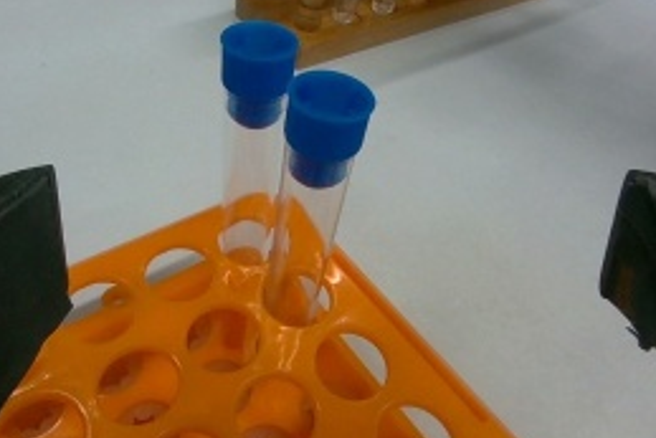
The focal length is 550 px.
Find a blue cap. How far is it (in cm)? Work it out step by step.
Location: (259, 44)
Opposite edges: (259, 21), (259, 127)
Apparent size = 127 - 21 = 106 px
Actual size ≈ 2.3 cm
Distance = focal length * actual size / apparent size = 550 * 2.3 / 106 = 11.9 cm
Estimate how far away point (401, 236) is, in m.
0.230
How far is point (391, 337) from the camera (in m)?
0.140
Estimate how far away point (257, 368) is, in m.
0.130
